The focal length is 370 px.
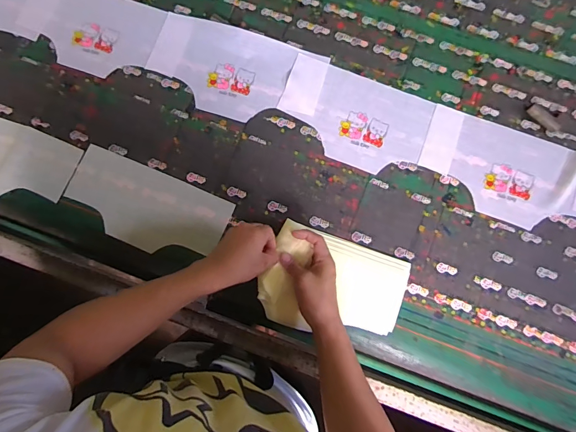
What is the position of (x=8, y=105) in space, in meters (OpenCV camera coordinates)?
(-0.524, -0.207, 0.644)

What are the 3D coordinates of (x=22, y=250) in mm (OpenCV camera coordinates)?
(-462, 59, 600)

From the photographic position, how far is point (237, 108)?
66.8 centimetres

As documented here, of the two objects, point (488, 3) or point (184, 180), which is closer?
point (184, 180)

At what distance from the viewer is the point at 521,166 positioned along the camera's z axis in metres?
0.69

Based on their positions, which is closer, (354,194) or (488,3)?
(354,194)

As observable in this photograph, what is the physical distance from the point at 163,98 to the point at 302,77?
259 mm

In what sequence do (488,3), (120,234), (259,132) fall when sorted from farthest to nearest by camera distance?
(488,3) > (259,132) > (120,234)

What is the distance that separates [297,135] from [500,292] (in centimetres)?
43.2

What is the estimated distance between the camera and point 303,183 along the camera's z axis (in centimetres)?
65.3

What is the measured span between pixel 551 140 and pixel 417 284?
36.2 centimetres

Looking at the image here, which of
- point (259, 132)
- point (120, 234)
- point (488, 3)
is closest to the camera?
point (120, 234)

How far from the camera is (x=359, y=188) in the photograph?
2.149 ft

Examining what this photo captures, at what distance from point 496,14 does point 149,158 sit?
2.345 ft

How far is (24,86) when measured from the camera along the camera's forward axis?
65.0cm

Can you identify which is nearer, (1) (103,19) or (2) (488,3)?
(1) (103,19)

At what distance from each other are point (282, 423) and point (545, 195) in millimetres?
580

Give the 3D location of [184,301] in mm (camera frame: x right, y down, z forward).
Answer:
(-139, 113, 476)

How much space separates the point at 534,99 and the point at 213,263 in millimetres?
656

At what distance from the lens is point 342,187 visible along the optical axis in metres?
0.66

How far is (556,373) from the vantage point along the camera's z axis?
2.062 feet

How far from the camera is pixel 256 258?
50.8cm

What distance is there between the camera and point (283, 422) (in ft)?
1.43
